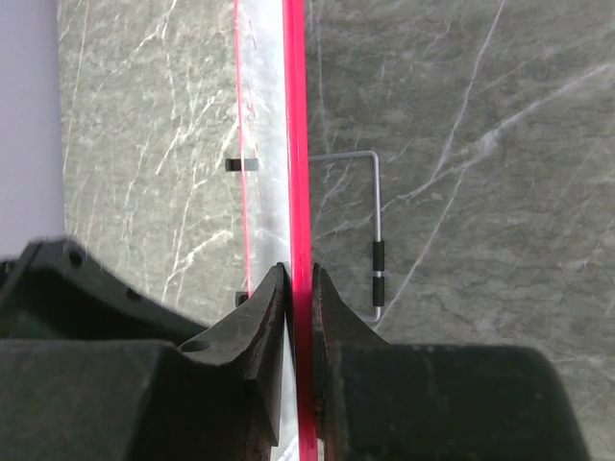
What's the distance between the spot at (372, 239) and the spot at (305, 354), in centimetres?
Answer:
~23.5 cm
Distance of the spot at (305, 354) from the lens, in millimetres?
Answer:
~112 mm
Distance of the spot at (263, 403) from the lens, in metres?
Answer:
~0.082 m
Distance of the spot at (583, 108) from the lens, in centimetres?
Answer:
~24.1 cm
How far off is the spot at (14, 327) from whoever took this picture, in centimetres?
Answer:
~14.2 cm
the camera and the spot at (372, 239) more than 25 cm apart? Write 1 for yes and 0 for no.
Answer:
1
